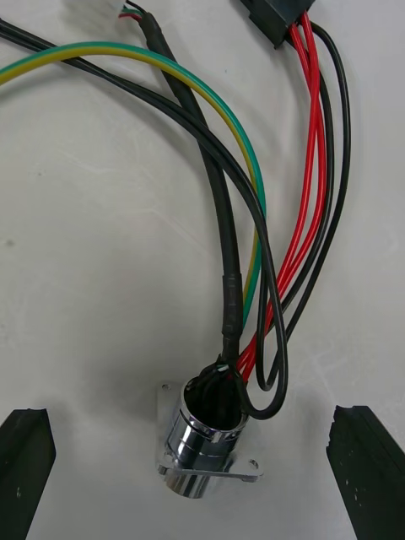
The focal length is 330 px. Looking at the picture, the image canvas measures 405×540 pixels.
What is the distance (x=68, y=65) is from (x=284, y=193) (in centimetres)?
8.1

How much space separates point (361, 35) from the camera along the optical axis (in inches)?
4.26

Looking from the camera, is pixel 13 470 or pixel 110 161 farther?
pixel 110 161

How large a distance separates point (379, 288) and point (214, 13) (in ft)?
0.351

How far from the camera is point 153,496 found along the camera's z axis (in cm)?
11.7

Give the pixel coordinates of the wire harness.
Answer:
(253,211)

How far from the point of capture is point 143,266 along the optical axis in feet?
0.357

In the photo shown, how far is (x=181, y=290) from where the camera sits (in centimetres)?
11.1

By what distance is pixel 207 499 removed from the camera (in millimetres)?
119

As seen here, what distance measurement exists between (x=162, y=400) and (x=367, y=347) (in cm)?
7.5

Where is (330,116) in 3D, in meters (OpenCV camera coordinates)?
(0.043, -0.050, 0.108)

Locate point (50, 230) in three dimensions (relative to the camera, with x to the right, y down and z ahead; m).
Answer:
(-0.048, -0.012, 0.105)

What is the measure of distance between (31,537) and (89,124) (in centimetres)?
14.2

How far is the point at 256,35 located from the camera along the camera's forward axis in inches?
4.17

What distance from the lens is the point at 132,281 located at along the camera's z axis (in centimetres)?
10.9

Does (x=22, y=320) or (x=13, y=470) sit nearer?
(x=13, y=470)

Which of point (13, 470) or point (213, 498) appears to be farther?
point (213, 498)

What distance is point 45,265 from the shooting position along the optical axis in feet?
0.348
